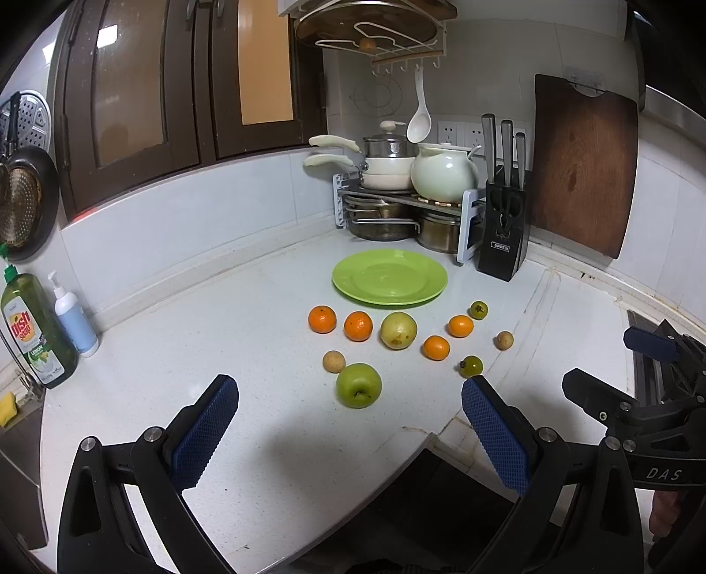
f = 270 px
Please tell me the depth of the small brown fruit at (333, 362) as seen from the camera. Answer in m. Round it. 0.33
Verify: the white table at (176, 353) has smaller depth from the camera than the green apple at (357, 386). No
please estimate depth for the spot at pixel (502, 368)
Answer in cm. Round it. 32
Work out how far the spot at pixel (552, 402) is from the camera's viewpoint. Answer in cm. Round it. 26
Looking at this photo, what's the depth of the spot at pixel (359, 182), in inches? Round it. 29
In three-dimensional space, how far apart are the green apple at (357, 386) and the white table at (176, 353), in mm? 310
